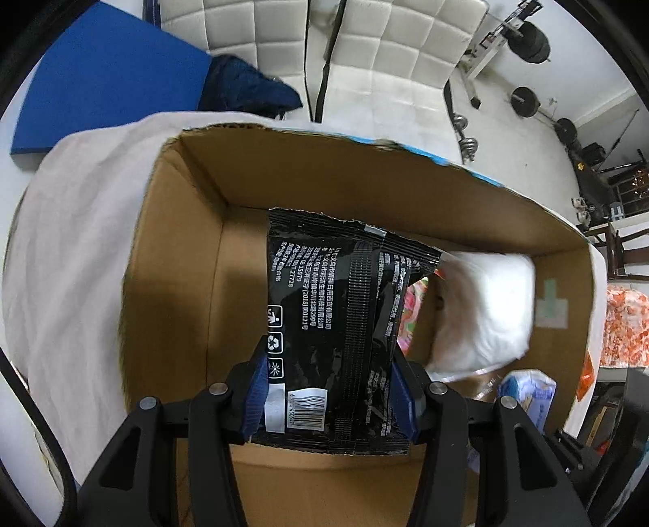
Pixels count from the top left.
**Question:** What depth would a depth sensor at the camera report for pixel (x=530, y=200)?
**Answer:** 11.1 centimetres

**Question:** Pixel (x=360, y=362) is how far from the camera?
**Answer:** 10.1 centimetres

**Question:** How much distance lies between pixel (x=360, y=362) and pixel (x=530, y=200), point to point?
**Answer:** 14.1 centimetres

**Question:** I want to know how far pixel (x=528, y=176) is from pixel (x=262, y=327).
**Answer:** 189.5 centimetres

